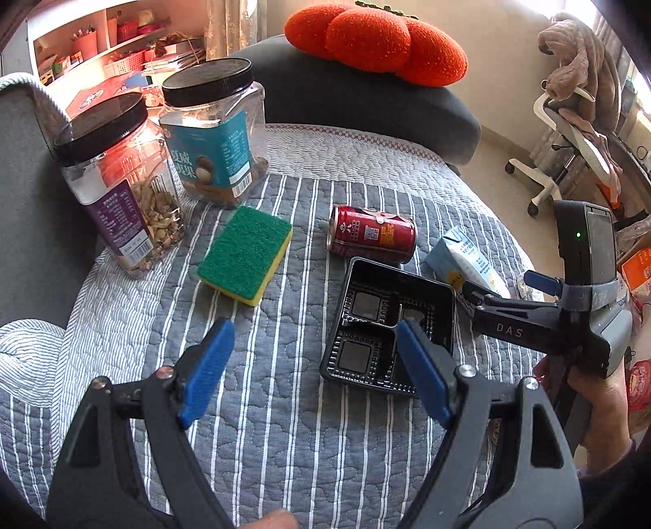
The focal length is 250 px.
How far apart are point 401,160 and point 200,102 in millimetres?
310

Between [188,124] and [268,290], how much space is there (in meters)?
0.177

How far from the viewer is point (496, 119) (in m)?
1.068

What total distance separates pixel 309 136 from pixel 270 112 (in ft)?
0.328

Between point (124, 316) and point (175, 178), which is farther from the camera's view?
point (175, 178)

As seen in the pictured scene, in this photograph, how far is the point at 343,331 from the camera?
8.74 inches

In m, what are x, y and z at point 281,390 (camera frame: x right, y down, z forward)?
(-0.028, 0.113, 0.190)

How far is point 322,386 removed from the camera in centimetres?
19.5

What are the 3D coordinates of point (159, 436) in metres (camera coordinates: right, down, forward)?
(-0.041, 0.048, 0.044)

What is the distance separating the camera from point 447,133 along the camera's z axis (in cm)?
37.8

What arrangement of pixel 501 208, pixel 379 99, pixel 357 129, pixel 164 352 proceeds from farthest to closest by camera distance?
pixel 501 208
pixel 357 129
pixel 379 99
pixel 164 352

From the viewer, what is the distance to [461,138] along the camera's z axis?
38.0 centimetres

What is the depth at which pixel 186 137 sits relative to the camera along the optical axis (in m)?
0.200

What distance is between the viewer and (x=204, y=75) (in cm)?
17.3

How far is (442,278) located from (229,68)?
1.030ft

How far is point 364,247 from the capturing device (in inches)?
9.36

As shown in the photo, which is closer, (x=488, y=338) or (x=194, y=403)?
(x=194, y=403)
